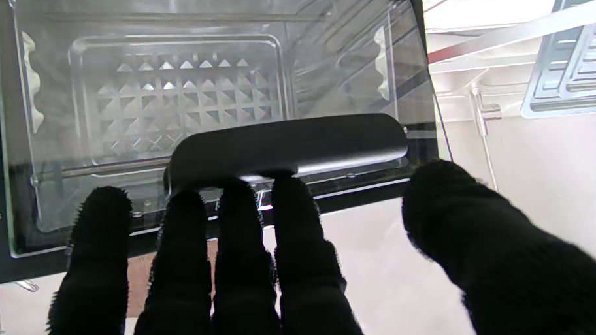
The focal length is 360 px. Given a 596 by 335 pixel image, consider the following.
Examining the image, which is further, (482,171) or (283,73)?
(482,171)

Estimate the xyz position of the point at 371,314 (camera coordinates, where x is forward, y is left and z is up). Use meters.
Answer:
(0.599, -0.114, -0.233)

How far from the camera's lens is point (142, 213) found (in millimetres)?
193

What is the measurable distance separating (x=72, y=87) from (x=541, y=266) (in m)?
0.201

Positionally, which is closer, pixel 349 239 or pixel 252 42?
pixel 252 42

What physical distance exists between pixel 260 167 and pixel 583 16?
0.172 meters

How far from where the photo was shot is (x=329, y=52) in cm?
23.7

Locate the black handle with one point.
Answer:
(286,147)

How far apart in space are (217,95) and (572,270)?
0.602 ft

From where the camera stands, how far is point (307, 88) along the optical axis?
235 mm

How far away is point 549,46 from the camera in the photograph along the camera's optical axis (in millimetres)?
376

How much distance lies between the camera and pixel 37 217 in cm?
17.0

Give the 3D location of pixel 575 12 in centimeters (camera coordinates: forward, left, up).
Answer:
(17.8, -13.4, 7.5)

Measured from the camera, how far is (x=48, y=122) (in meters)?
0.169

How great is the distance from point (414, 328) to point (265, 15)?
0.571 metres

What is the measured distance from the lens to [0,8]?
0.495ft

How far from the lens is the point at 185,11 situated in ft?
0.634

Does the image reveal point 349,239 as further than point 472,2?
Yes
